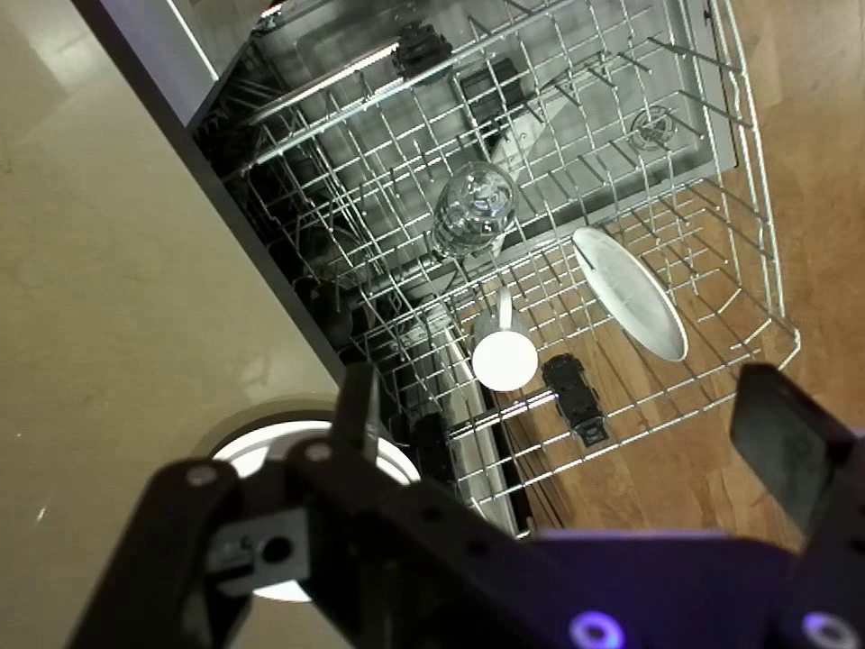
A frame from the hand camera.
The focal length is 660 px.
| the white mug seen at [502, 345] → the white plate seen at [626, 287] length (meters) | 0.168 |
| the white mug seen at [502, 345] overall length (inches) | 4.2 |
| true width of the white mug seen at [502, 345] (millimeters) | 74 |
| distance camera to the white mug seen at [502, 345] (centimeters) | 81.0 |
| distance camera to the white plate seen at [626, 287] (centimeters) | 80.8 |
